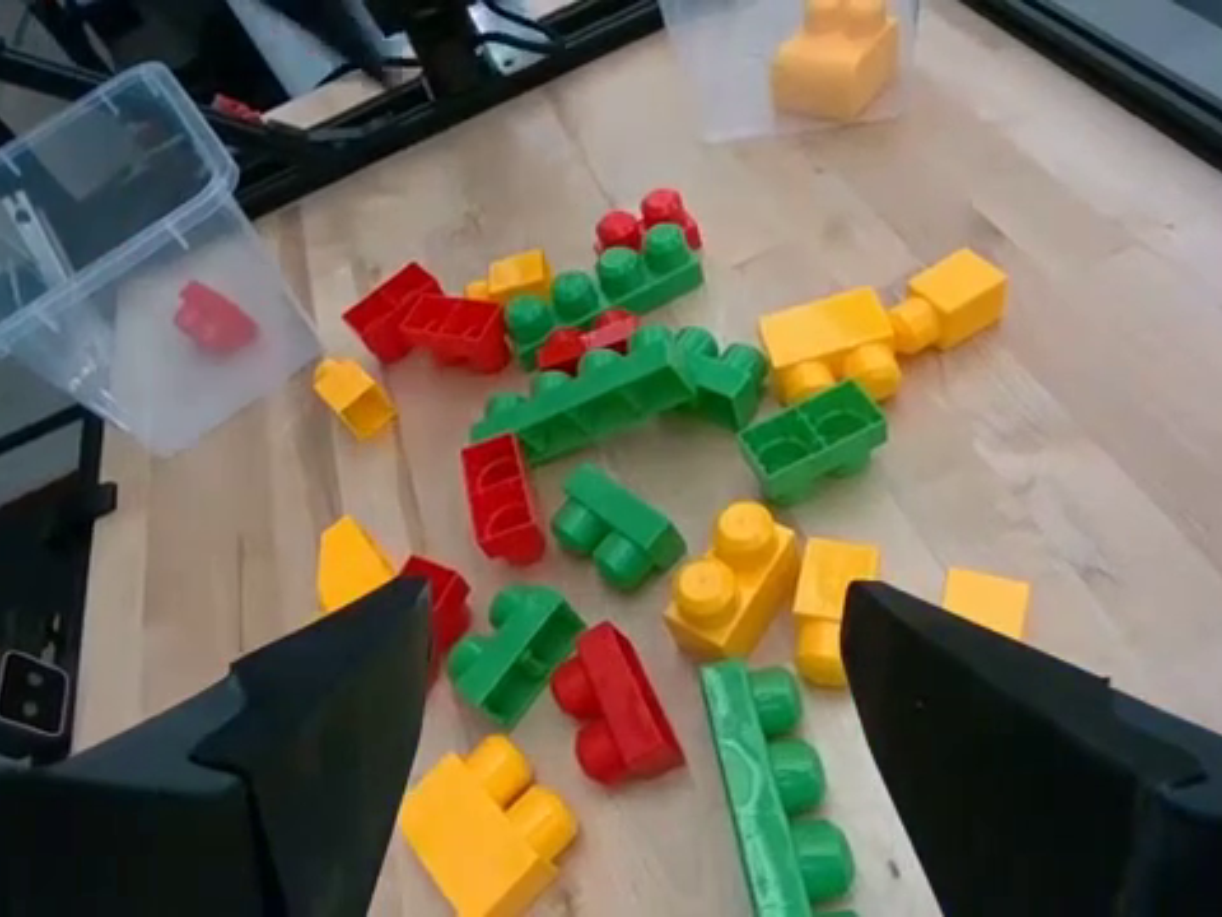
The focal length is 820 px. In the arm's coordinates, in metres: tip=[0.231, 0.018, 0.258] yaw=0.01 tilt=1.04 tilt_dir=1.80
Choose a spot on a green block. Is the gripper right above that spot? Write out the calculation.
Green block: pixel (795, 852)
Where the gripper would land: (845, 905)
Error right in the image ≈ -0.013 m
Error up in the image ≈ 0.015 m
Image right, in the arm's axes = (cos(yaw), sin(yaw)) = (cos(0.01), sin(0.01)) = (1.000, 0.010)
Image up, in the arm's axes = (-sin(yaw), cos(yaw)) = (-0.010, 1.000)
Move = error right * image right + error up * image up = -0.013 * (1.000, 0.010) + 0.015 * (-0.010, 1.000) = (-0.013, 0.015) m
Goal = tip + move = (0.231, 0.018) + (-0.013, 0.015) = (0.218, 0.033) m
Distance to move = sqrt((-0.013)^2 + 0.015^2) = 0.01985 m
Lined up (within 0.02 m)? 0.01985 < 0.02, so yes
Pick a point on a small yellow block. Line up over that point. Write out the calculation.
Small yellow block: pixel (357, 398)
Where the gripper would land: (845, 905)
Error right in the image ≈ -0.236 m
Error up in the image ≈ 0.288 m
Image right, in the arm's axes = (cos(yaw), sin(yaw)) = (cos(0.01), sin(0.01)) = (1.000, 0.010)
Image up, in the arm's axes = (-sin(yaw), cos(yaw)) = (-0.010, 1.000)
Move = error right * image right + error up * image up = -0.236 * (1.000, 0.010) + 0.288 * (-0.010, 1.000) = (-0.239, 0.286) m
Goal = tip + move = (0.231, 0.018) + (-0.239, 0.286) = (-0.008, 0.304) m
Distance to move = sqrt((-0.239)^2 + 0.286^2) = 0.373 m
Lined up to begin with (within 0.02 m)? 0.373 >= 0.02, so no
